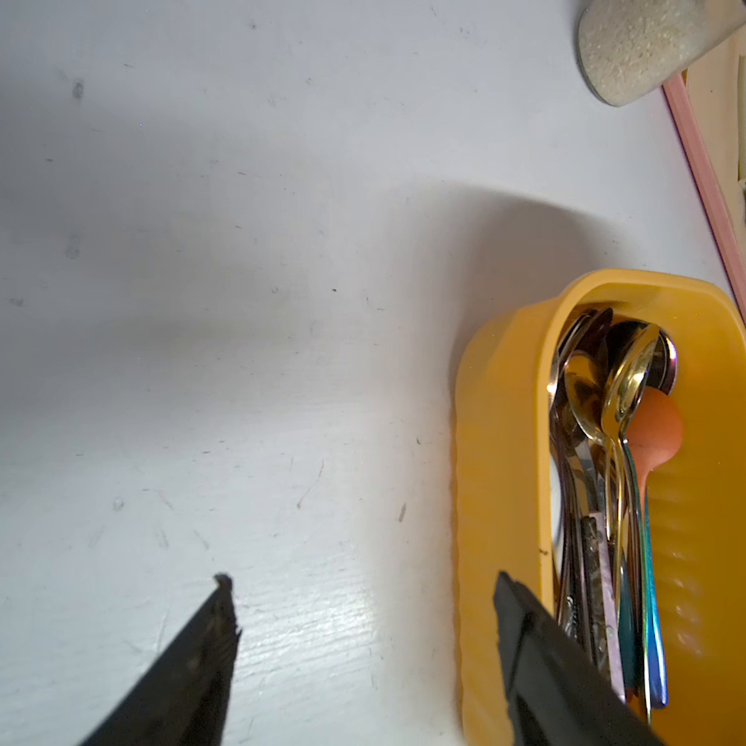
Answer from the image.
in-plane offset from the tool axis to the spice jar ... 6.0 in right; 5.3 in up
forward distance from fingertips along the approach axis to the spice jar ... 8.7 in
